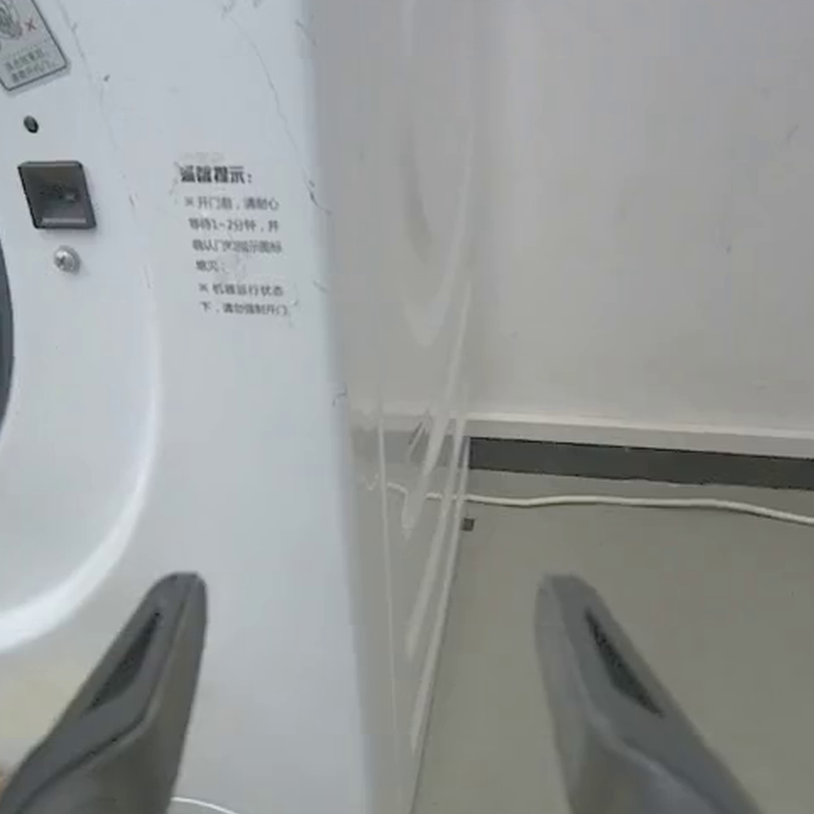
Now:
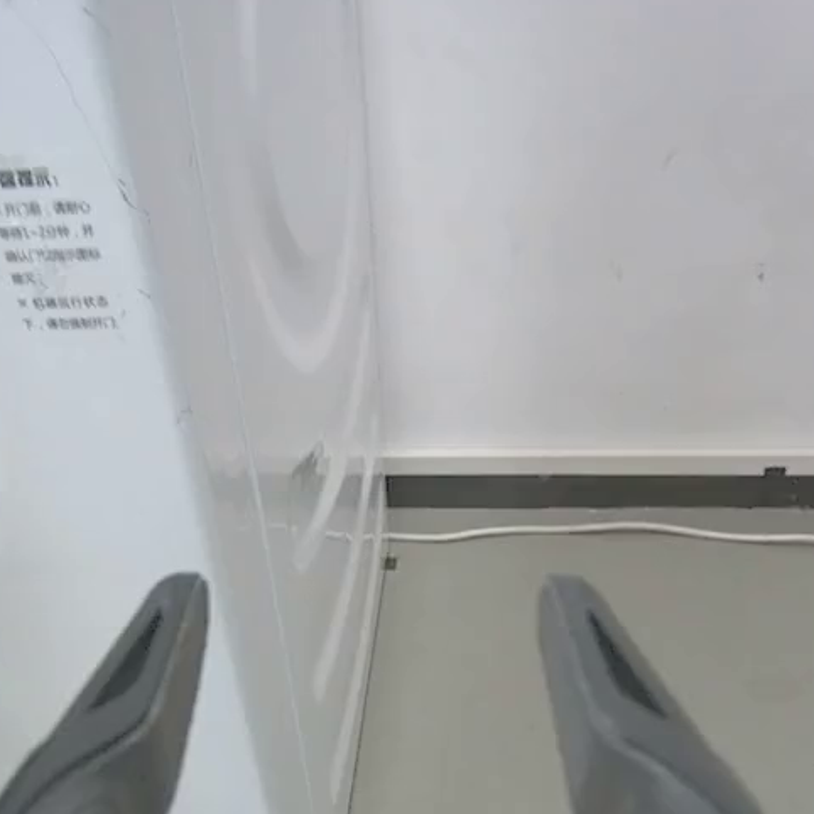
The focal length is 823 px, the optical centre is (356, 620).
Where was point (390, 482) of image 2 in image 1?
[475, 443]
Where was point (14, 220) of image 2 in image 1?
[205, 212]
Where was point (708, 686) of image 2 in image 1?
[779, 669]
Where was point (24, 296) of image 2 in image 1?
[205, 281]
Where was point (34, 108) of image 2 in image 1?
[236, 111]
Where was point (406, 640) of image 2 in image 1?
[481, 602]
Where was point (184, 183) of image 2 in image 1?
[355, 177]
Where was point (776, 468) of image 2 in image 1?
out of view
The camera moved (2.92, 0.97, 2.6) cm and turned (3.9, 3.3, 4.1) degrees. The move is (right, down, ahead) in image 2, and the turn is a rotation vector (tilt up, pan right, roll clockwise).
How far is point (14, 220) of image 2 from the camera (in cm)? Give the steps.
Match in image 1: (205, 212)
Lens distortion: small
Corrected for the turn = (205, 212) rotated by (-3.9, -3.3, -4.1) degrees = (134, 288)
Shift in x = 134 − 14 = 120 px
Pixels from centre = 134 − 356 = -222 px
Depth = (focal length × move right − pixels from centre × move ahead) / shift = (823 × 2.92 − (-222) × 2.6) / 120 = (2403.16 − (-577.2)) / 120 = 2980.36 / 120 = 24.8 cm
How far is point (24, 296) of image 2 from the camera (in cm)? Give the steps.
Match in image 1: (205, 281)
Lens distortion: small
Corrected for the turn = (205, 281) rotated by (-3.9, -3.3, -4.1) degrees = (138, 354)
Shift in x = 138 − 24 = 114 px
Pixels from centre = 138 − 356 = -218 px
Depth = (focal length × move right − pixels from centre × move ahead) / shift = (823 × 2.92 − (-218) × 2.6) / 114 = (2403.16 − (-566.8)) / 114 = 2969.96 / 114 = 26.1 cm
